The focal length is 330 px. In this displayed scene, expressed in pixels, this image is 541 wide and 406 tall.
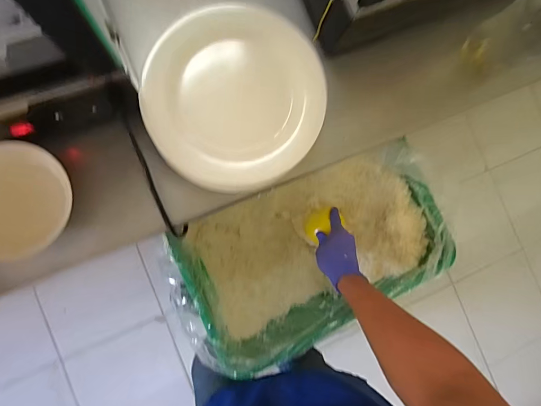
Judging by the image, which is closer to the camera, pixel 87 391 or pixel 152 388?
pixel 87 391

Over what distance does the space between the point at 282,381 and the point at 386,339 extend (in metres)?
0.297

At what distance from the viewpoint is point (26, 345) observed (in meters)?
1.129

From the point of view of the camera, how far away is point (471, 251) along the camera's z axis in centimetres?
151.0

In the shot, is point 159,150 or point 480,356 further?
point 480,356

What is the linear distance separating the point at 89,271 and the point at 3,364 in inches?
14.50

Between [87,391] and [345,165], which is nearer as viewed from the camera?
[345,165]

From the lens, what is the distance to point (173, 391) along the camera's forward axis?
1398 millimetres

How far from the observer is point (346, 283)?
56.2 cm

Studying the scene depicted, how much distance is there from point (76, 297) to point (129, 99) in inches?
43.18

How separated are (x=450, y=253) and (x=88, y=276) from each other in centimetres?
122.3

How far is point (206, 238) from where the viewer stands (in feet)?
2.385

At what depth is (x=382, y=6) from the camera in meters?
0.411

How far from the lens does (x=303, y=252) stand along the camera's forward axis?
77.0cm

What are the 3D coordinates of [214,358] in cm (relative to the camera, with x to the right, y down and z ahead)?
(-10.0, 27.5, 59.2)

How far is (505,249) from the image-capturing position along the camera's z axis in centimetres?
148.6

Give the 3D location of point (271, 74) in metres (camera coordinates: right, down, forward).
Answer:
(0.001, -0.181, 0.453)

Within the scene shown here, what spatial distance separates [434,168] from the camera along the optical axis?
1.513 metres

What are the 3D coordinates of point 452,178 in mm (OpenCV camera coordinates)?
(832, -113, 1502)

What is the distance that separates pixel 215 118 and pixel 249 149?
0.066 m

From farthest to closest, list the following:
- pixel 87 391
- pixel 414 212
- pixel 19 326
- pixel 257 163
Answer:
1. pixel 87 391
2. pixel 19 326
3. pixel 414 212
4. pixel 257 163

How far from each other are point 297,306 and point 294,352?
5.56 inches

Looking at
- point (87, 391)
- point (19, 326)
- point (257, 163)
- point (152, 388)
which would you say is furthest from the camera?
point (152, 388)
